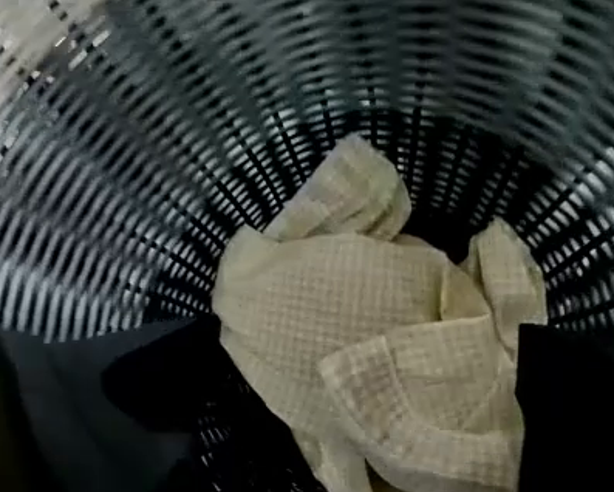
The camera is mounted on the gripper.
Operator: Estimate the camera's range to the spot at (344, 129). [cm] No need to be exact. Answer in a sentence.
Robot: In camera coordinates, the spot at (344, 129) has a depth of 17 centimetres.
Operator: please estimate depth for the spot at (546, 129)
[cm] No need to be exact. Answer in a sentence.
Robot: The picture puts the spot at (546, 129) at a depth of 7 centimetres.
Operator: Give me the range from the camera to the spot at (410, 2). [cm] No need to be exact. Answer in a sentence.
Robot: Relative to the camera, the spot at (410, 2) sits at a depth of 7 centimetres.
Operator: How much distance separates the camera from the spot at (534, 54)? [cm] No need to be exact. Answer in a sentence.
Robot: From the lens, the spot at (534, 54) is about 5 centimetres away.
